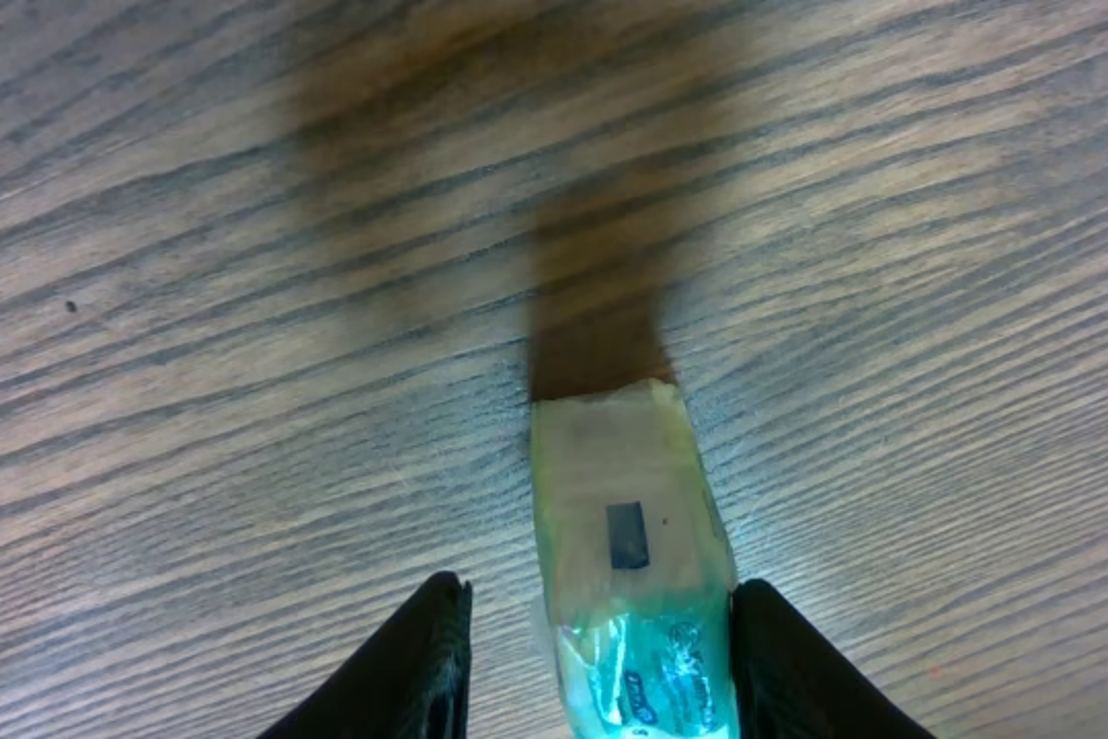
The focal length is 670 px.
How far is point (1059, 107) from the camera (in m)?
0.110
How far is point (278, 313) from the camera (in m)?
0.111
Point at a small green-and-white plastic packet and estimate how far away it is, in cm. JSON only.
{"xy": [637, 565], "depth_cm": 9.3}
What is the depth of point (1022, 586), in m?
0.173
